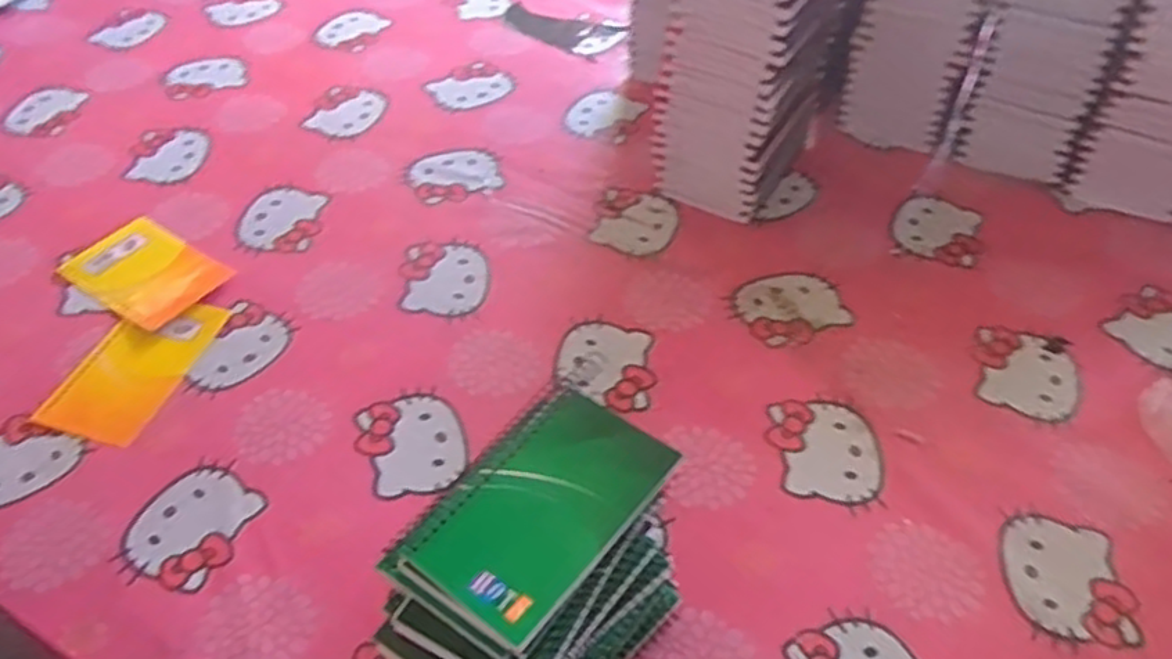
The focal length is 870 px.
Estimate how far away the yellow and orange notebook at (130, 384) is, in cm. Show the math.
Edges: (31, 421), (231, 313)
True size ≈ 16.8 cm
Apparent size = √((231 - 31)² + (421 - 313)²) = 227 px
Distance from the camera = focal length × true size / apparent size = 870 × 16.8 / 227 = 64.4 cm
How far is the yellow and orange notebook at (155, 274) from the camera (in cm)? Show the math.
Edges: (56, 269), (234, 273)
True size ≈ 14.4 cm
Apparent size = √((234 - 56)² + (273 - 269)²) = 178 px
Distance from the camera = focal length × true size / apparent size = 870 × 14.4 / 178 = 70.4 cm
